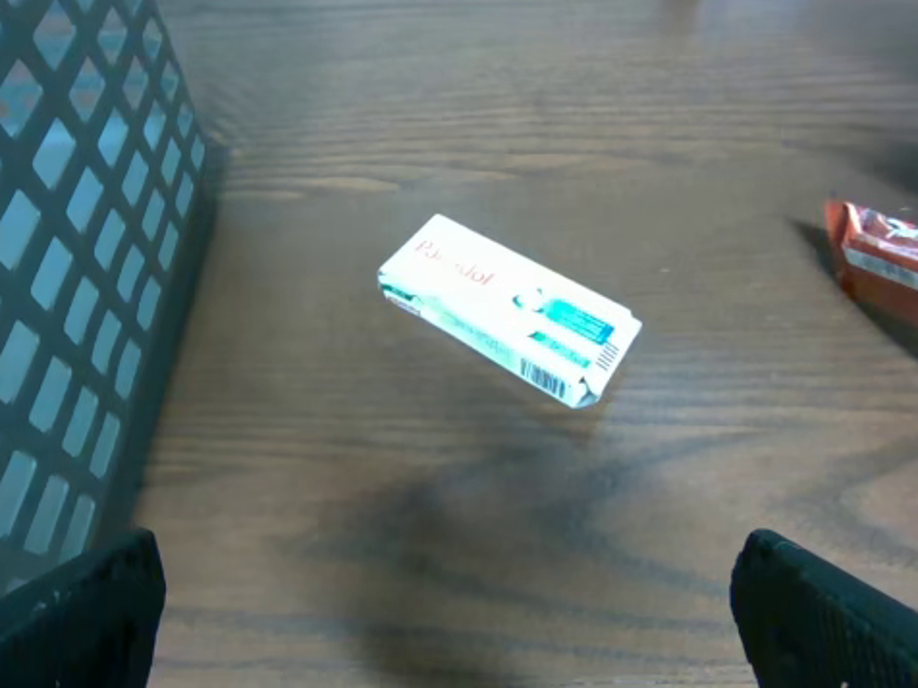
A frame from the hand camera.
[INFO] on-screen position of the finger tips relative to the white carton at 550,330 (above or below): Below.
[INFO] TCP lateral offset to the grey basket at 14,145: Left by 6 inches.
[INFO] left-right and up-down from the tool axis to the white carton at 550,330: Right by 2 inches, down by 2 inches.
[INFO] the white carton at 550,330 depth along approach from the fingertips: 8 inches.
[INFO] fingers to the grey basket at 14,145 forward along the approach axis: 5 inches.
